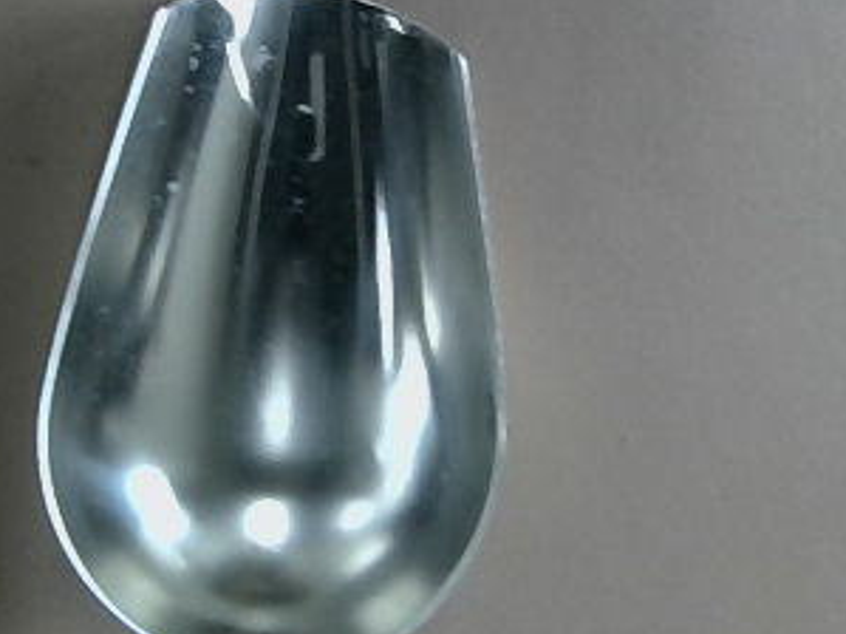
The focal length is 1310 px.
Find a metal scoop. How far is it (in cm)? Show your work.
Location: (275, 425)
Edges: (45, 380), (491, 486)
Size in pixels = sqrt((491 - 45)^2 + (486 - 380)^2) = 458 px
Physical size ≈ 9.7 cm
Depth = focal length * physical size / size in pixels = 1310 * 9.7 / 458 = 27.7 cm
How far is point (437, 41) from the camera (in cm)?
30.1
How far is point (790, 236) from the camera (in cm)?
31.9
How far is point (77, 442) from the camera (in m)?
0.27
